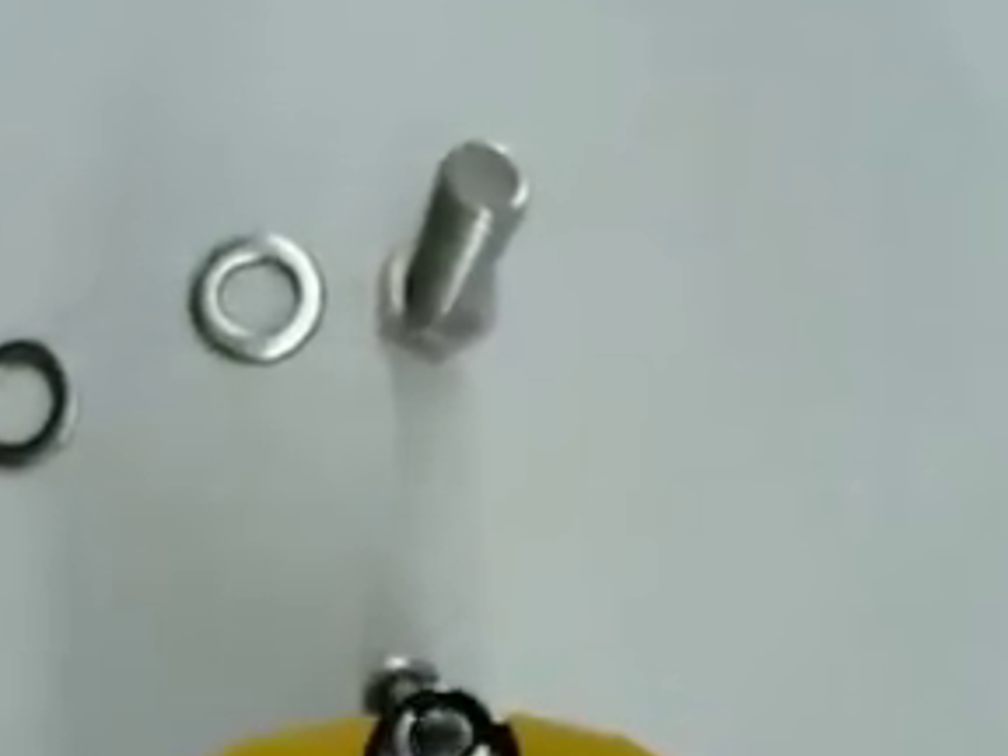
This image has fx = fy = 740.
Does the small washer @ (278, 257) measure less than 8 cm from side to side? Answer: yes
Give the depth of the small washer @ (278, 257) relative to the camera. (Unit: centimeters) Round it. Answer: ~20 cm
